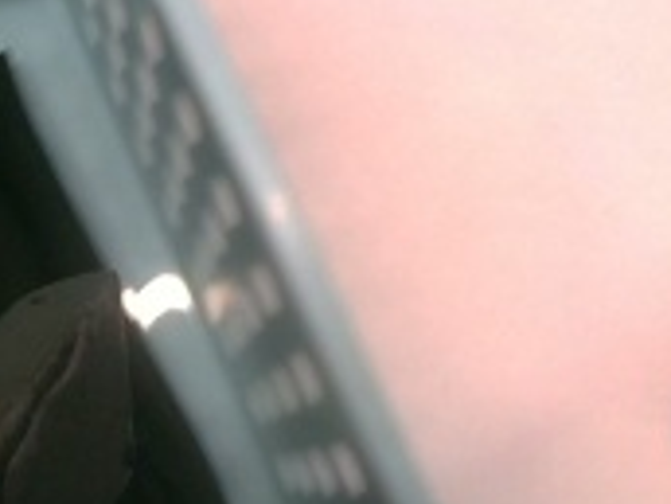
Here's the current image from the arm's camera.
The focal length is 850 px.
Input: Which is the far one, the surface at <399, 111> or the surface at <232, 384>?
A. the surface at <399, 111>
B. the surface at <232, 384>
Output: A
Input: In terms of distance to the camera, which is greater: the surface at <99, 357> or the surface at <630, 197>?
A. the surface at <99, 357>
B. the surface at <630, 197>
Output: B
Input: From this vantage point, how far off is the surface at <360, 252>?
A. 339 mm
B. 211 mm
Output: B
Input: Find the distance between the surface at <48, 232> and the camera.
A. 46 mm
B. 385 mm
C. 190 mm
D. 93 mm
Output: C
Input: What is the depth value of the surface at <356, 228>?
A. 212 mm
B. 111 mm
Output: A
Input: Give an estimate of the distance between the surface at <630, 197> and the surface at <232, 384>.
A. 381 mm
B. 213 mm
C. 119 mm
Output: C
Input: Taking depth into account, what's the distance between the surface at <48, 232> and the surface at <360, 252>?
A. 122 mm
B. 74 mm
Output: B
